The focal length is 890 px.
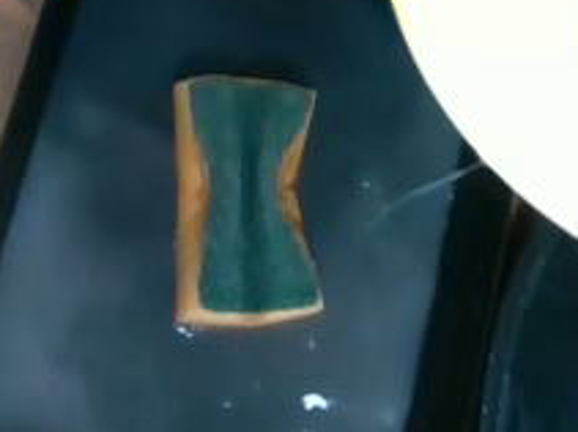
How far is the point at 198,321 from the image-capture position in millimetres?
327

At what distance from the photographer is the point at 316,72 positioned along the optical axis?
0.373 m

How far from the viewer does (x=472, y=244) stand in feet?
1.188

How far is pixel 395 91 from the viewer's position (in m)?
0.381

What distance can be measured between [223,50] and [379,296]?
0.389 feet

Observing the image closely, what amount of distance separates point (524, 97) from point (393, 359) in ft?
0.521

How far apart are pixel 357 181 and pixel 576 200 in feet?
0.474

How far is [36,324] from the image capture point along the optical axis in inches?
12.89

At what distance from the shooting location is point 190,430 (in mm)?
337

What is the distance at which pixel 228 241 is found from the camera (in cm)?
32.1

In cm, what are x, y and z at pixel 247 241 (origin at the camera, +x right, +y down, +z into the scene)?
(-1.6, 1.0, 32.3)

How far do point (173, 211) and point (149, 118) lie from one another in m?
0.038

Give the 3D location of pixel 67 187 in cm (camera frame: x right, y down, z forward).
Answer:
(-8.6, -1.1, 33.8)

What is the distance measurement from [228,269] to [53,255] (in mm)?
69

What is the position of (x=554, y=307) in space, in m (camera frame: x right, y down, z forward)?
(0.110, 0.039, 0.382)

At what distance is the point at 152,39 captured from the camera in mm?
357

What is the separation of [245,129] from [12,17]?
0.105m

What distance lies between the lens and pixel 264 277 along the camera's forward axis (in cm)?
32.3
